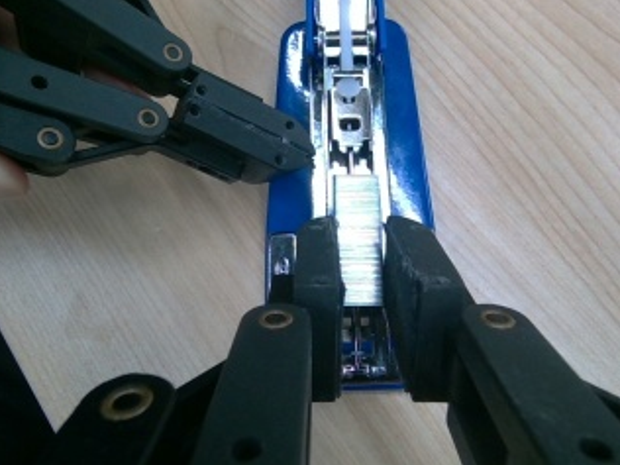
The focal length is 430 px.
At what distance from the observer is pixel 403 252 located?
0.263 ft

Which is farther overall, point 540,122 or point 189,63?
point 540,122

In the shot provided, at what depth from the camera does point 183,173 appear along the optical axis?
0.161m

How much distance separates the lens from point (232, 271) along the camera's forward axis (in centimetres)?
15.2

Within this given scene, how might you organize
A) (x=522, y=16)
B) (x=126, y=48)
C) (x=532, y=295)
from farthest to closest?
(x=522, y=16), (x=532, y=295), (x=126, y=48)

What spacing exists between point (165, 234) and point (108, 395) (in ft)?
0.340

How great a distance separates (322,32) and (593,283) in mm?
125

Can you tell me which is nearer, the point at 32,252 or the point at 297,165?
the point at 297,165

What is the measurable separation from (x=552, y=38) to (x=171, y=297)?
178 mm

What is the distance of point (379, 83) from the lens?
0.442ft

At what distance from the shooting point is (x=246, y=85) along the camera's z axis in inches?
6.64

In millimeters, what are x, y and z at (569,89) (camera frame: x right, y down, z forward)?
(101, -56, 161)

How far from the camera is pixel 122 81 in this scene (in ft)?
0.399

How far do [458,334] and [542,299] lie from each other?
3.71 inches

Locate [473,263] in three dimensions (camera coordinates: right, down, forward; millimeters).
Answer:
(58, 11, 148)

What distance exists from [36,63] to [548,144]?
16.2cm

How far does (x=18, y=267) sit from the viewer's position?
156 mm

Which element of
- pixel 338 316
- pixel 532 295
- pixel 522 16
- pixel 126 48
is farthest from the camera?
pixel 522 16

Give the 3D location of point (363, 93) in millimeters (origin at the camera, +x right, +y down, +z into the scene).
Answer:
(17, -43, 130)

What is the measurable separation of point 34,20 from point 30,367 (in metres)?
0.110

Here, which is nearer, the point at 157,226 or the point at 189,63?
the point at 189,63

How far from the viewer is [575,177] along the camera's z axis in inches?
6.02

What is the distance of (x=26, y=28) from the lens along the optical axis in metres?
0.112
